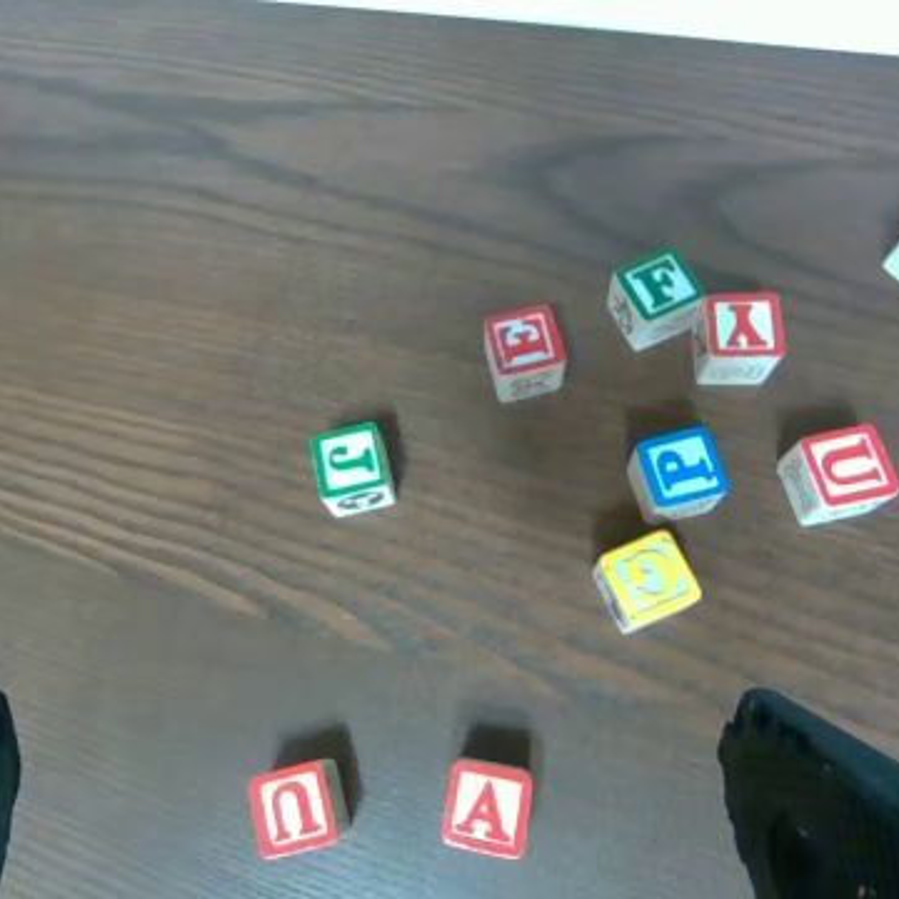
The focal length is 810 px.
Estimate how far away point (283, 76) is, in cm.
47.2
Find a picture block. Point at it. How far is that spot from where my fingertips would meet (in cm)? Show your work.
Where the fingertips would meet: pixel (355, 737), depth ~ 9.5 cm
Picture block: pixel (525, 353), depth ~ 35.8 cm
Ahead = object depth - fingertip depth = 35.8 - 9.5 = 26.3 cm
Right of the fingertips ~ 7.2 cm
Down from the fingertips ~ -7.6 cm
Total distance = sqrt(ahead**2 + right**2 + down**2) = sqrt(26.3**2 + 7.2**2 + (-7.6)**2) = 28.3 cm
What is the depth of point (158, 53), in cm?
49.4
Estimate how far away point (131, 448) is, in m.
0.409
